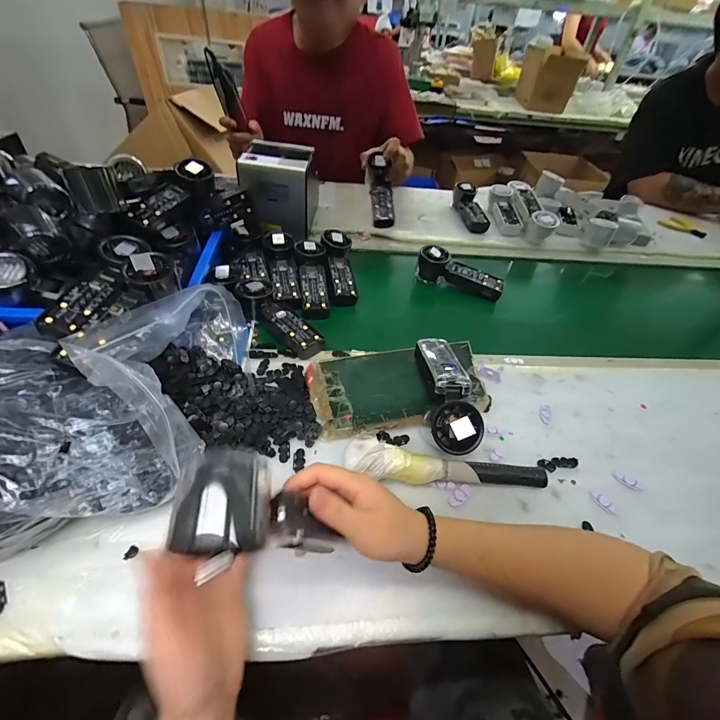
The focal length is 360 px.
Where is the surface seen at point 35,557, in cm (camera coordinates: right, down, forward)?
(-28.9, 17.6, 31.8)

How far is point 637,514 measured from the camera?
39.2 centimetres

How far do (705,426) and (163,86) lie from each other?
244.7cm

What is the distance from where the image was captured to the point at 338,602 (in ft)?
1.054

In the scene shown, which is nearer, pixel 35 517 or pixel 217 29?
pixel 35 517

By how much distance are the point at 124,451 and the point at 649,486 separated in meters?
0.555

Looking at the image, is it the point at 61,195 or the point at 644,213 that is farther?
the point at 644,213

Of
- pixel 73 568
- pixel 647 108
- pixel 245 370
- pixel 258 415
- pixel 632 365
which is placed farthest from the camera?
pixel 647 108

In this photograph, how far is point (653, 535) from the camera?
37.9cm

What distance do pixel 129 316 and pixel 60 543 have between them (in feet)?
0.759

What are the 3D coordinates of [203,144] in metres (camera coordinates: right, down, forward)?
(-0.624, -0.860, 1.421)

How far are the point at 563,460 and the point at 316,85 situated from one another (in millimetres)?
1088

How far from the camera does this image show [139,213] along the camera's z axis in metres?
0.513

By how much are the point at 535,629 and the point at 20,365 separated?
54.7 centimetres

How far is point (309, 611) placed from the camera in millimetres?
315

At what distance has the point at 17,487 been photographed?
0.280 metres

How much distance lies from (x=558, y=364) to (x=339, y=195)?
2.162 ft

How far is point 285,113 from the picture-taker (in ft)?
3.348

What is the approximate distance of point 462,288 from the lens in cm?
69.3

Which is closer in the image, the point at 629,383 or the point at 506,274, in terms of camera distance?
the point at 629,383

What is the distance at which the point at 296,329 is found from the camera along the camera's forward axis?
20.61 inches

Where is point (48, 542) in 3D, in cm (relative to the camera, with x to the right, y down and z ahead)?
(-28.6, 16.8, 32.8)

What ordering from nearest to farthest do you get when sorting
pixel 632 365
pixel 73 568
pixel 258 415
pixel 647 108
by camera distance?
pixel 73 568
pixel 258 415
pixel 632 365
pixel 647 108
